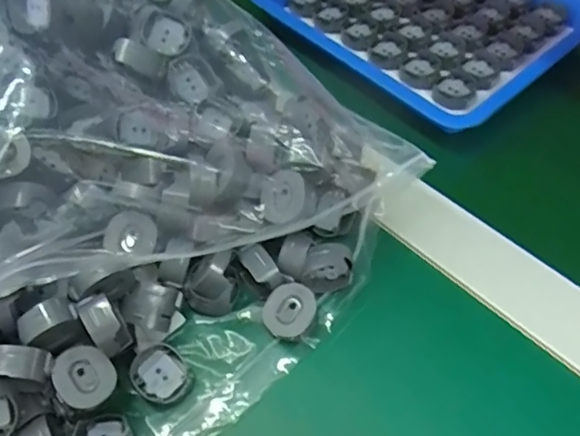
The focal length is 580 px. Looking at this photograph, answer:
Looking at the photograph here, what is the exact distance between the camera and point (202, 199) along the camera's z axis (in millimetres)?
291

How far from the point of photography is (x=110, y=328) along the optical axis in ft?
0.852

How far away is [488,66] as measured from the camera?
40.0cm

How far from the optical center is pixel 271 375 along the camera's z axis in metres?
0.288

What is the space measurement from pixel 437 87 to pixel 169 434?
0.277 meters

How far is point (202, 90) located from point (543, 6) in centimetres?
27.3

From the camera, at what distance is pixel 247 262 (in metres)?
0.297

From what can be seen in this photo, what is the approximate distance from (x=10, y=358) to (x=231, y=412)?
0.102 metres

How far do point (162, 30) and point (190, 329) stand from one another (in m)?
0.161

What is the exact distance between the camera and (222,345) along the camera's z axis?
0.300m

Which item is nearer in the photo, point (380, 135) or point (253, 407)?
point (253, 407)

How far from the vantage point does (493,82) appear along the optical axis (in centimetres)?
39.0

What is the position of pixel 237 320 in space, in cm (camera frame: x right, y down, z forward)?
(-2.8, 5.4, 30.6)

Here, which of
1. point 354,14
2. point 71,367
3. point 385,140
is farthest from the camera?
point 354,14

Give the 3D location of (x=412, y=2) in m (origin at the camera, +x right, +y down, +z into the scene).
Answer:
(0.095, -0.165, 0.446)

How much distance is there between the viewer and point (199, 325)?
1.005 ft

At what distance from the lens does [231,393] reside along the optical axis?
0.932ft

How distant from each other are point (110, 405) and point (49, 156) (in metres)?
0.129

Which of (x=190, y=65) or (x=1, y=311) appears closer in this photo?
(x=1, y=311)

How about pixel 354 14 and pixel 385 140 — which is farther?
pixel 354 14

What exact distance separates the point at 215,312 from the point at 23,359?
0.096 meters

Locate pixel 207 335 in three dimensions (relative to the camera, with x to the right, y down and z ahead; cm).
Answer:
(-4.3, 6.1, 30.3)

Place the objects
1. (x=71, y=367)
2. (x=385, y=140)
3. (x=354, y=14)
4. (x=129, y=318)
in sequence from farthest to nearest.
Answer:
1. (x=354, y=14)
2. (x=385, y=140)
3. (x=129, y=318)
4. (x=71, y=367)
